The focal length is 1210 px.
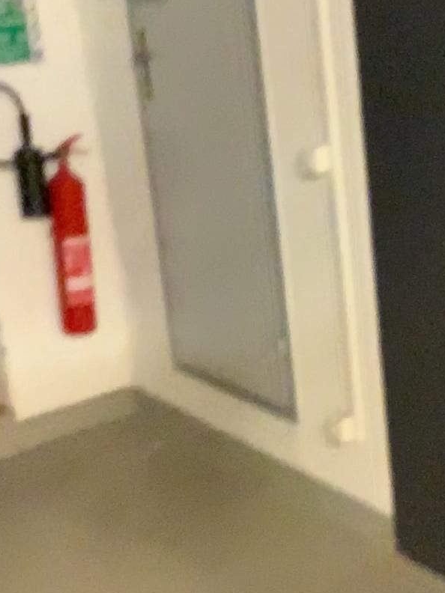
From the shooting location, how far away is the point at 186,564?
356cm

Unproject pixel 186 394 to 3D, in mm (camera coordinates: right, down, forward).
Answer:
(-126, 356, 4371)

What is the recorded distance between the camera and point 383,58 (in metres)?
3.00

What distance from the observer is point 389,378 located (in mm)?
3283

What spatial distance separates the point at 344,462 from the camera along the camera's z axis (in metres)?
3.64

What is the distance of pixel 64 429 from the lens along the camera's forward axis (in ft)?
15.1

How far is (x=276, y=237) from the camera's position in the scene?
11.8ft

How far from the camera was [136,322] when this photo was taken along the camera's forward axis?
452cm

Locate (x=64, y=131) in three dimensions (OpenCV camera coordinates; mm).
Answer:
(-597, -623, 4640)

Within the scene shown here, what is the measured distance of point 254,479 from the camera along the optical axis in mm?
3996

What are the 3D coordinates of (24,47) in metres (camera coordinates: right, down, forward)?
(-0.71, -0.90, 4.46)

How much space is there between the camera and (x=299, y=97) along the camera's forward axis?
3.35 meters
